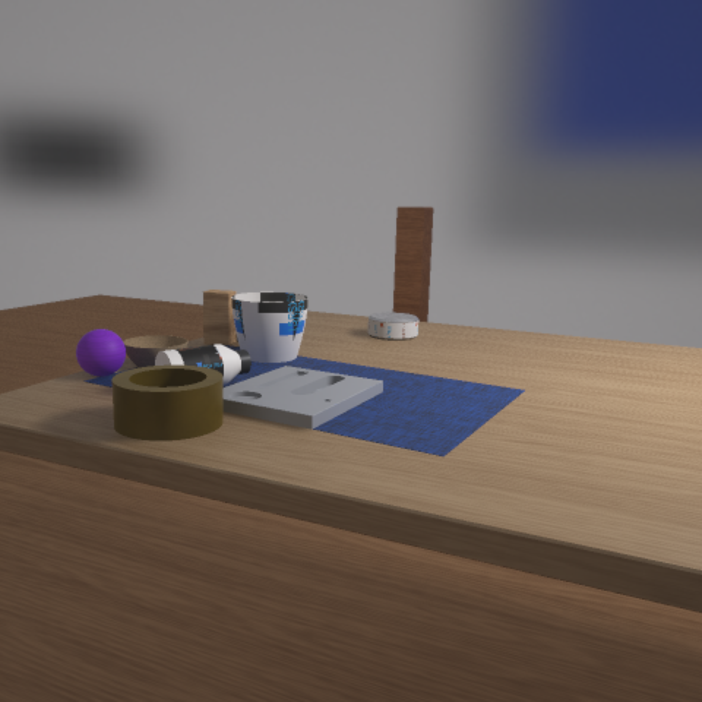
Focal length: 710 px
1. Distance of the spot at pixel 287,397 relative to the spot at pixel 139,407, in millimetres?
170 mm
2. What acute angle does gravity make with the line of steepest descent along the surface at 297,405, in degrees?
89 degrees
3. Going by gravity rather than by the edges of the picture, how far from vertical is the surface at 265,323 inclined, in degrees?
8 degrees
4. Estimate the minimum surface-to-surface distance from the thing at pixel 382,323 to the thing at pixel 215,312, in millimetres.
225 mm
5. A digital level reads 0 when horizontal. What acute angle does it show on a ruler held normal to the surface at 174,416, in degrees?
0 degrees
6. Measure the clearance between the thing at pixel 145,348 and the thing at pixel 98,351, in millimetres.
11 mm
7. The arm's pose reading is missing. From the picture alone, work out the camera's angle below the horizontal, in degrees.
12 degrees
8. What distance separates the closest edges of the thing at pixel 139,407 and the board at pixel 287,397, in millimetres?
6 mm
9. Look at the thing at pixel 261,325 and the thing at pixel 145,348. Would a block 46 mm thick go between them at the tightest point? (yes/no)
yes
